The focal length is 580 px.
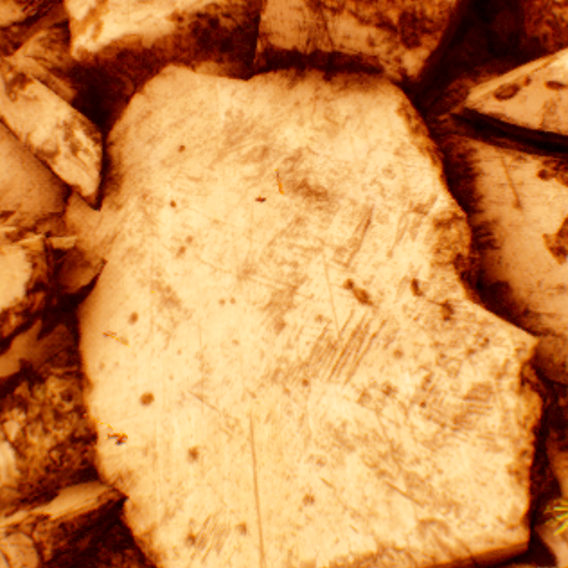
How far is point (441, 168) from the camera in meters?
3.60

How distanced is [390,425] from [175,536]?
1344mm

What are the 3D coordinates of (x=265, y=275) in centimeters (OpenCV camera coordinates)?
(-13, -8, 374)

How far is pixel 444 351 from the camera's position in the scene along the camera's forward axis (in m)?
3.15

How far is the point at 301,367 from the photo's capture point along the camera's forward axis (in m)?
3.44

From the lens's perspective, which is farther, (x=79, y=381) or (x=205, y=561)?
(x=79, y=381)

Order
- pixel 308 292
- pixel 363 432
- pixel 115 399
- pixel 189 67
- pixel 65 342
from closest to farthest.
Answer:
pixel 363 432, pixel 308 292, pixel 115 399, pixel 65 342, pixel 189 67

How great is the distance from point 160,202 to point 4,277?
123 cm

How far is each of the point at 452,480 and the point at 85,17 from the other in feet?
15.5

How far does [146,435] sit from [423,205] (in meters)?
2.18

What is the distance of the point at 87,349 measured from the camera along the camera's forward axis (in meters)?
4.14

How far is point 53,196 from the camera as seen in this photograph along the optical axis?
4.95 metres

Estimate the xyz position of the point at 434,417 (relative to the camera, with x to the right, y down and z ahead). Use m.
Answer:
(0.74, 0.63, 3.07)

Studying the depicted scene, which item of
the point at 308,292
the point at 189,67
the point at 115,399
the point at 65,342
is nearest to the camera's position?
the point at 308,292

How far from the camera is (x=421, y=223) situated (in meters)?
3.41

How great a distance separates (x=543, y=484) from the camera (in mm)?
3092

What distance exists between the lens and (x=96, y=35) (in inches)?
187

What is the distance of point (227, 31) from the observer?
15.5 ft

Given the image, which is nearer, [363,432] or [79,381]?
[363,432]

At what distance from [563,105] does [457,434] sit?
1.97 m

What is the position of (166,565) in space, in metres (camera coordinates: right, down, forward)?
(-0.64, 1.46, 3.41)

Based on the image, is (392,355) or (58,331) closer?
(392,355)

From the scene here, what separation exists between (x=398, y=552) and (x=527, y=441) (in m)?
0.79
